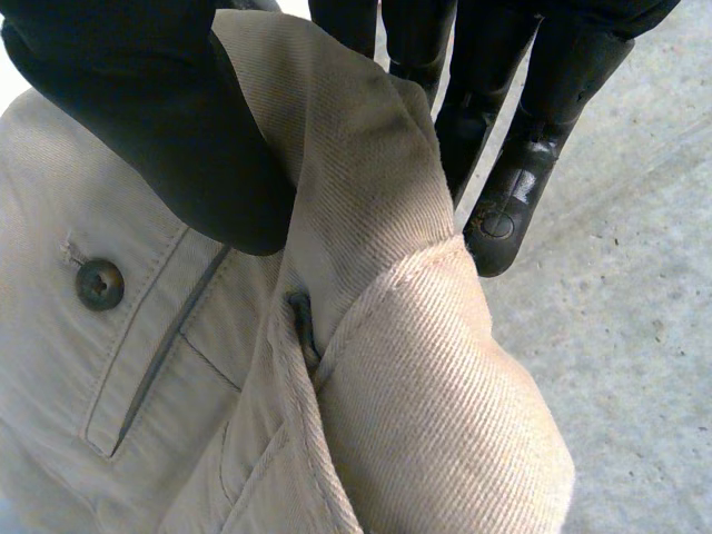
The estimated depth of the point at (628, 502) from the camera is 59.3 centimeters.
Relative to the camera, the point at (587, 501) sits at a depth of 61.5 centimeters.
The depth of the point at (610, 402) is 62.0 centimeters.
